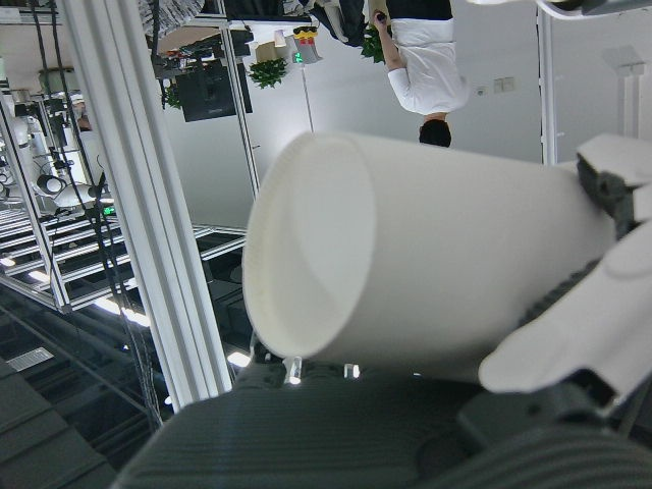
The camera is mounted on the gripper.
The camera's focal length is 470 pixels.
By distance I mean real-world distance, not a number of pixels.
- How far from the spot at pixel column 466, row 357 is the spot at pixel column 416, row 369?
- 1.2 cm
- Where along the depth axis is the spot at pixel column 416, row 369, counting from the camera?
- 11.6 cm
- What's the camera depth reading for the spot at pixel column 367, row 443?
- 9.4 cm
